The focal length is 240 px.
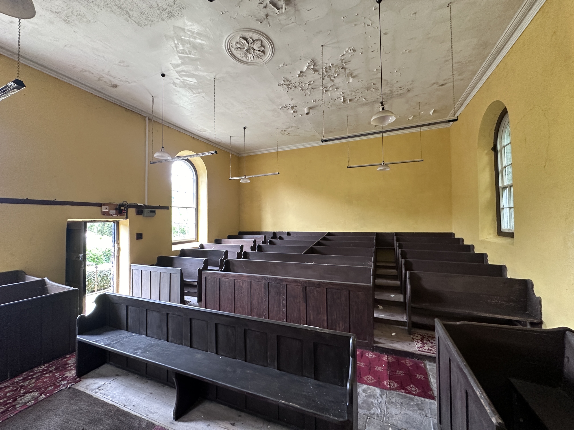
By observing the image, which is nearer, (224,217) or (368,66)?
(368,66)

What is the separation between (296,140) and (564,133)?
17.7 feet

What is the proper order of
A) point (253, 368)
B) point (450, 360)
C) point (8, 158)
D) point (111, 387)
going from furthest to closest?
point (8, 158) > point (111, 387) > point (253, 368) > point (450, 360)

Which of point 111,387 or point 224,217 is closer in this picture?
point 111,387

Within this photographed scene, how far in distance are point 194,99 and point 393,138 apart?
16.1ft

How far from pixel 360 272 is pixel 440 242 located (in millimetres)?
2843

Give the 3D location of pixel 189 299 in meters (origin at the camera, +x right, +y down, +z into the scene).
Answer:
(-1.70, 1.49, 4.26)

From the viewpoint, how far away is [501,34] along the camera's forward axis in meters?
2.90

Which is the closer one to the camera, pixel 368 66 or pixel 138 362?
pixel 138 362

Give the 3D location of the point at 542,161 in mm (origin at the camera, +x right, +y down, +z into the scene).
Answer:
(2578, -538, 2459)

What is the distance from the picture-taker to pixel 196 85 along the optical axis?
394 cm

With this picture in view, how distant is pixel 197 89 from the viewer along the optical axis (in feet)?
13.3

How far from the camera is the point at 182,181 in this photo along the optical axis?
20.0 ft

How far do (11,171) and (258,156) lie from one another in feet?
18.6

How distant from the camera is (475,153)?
13.3 ft

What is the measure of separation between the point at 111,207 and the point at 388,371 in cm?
467

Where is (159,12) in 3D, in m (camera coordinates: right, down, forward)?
(-1.32, -2.10, 2.52)

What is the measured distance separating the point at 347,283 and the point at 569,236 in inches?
77.0

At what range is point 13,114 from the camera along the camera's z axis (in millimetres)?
3059

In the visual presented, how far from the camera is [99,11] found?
2506 millimetres

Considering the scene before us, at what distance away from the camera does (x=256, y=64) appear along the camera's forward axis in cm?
340

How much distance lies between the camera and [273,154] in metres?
7.73

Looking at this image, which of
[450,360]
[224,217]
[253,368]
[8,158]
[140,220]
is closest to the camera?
[450,360]
